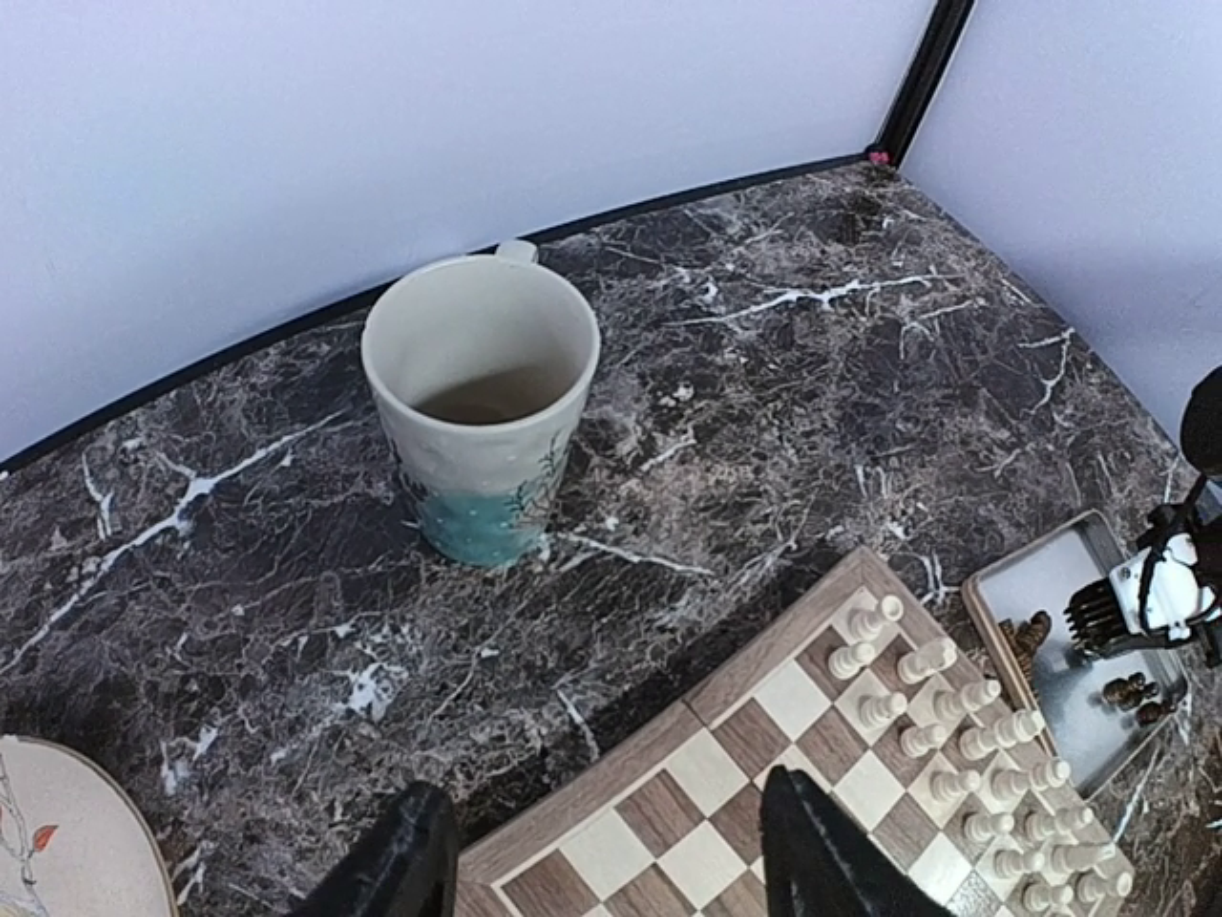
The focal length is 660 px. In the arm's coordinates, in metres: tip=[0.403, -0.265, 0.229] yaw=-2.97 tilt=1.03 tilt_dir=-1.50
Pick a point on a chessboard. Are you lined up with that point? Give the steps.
Chessboard: pixel (652, 835)
Where the gripper would land if lowered vertically: (540, 841)
Error right in the image ≈ 0.048 m
Error up in the image ≈ 0.003 m
Image right, in the arm's axes = (cos(yaw), sin(yaw)) = (cos(-2.97), sin(-2.97)) = (-0.985, -0.171)
Image up, in the arm's axes = (-sin(yaw), cos(yaw)) = (0.171, -0.985)
Move = error right * image right + error up * image up = 0.048 * (-0.985, -0.171) + 0.003 * (0.171, -0.985) = (-0.047, -0.011) m
Target = tip + move = (0.403, -0.265) + (-0.047, -0.011) = (0.356, -0.276) m
Distance to move = sqrt((-0.047)^2 + (-0.011)^2) = 0.048 m
Lined up (within 0.02 m)? 0.048 >= 0.02, so no
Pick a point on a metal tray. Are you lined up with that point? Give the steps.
Metal tray: pixel (1096, 736)
Where the gripper would land if lowered vertically: (540, 841)
Error right in the image ≈ 0.359 m
Error up in the image ≈ 0.021 m
Image right, in the arm's axes = (cos(yaw), sin(yaw)) = (cos(-2.97), sin(-2.97)) = (-0.985, -0.171)
Image up, in the arm's axes = (-sin(yaw), cos(yaw)) = (0.171, -0.985)
Move = error right * image right + error up * image up = 0.359 * (-0.985, -0.171) + 0.021 * (0.171, -0.985) = (-0.350, -0.082) m
Target = tip + move = (0.403, -0.265) + (-0.350, -0.082) = (0.053, -0.347) m
Distance to move = sqrt((-0.350)^2 + (-0.082)^2) = 0.359 m
Lined up (within 0.02 m)? 0.359 >= 0.02, so no
